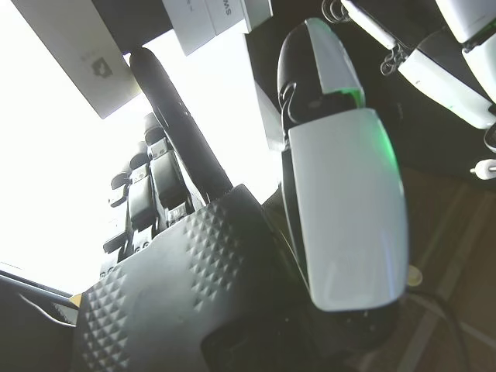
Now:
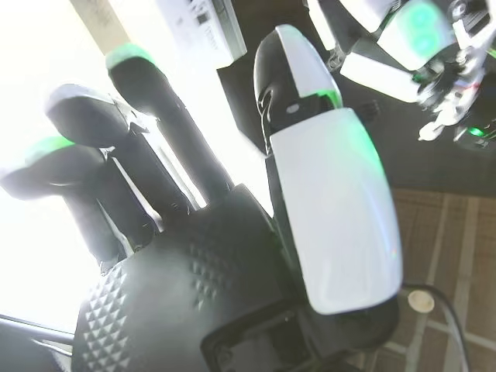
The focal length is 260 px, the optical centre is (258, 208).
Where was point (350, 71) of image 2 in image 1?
[412, 74]
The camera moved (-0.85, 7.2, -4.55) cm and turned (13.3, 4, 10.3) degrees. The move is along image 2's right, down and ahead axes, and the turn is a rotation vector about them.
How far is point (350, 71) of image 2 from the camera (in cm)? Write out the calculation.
Match in image 1: (412, 74)
Lens distortion: too large to triangulate
Depth ≈ 27.5 cm
